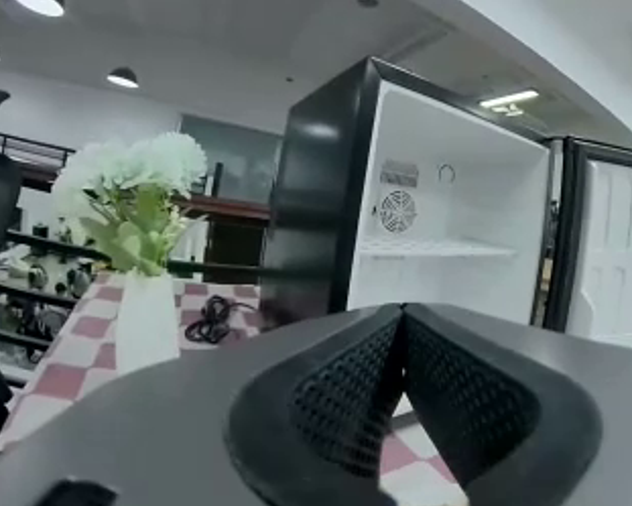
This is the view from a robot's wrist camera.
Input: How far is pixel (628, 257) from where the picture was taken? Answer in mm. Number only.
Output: 403
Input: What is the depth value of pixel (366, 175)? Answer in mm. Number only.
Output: 308
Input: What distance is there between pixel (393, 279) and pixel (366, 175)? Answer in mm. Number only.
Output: 348
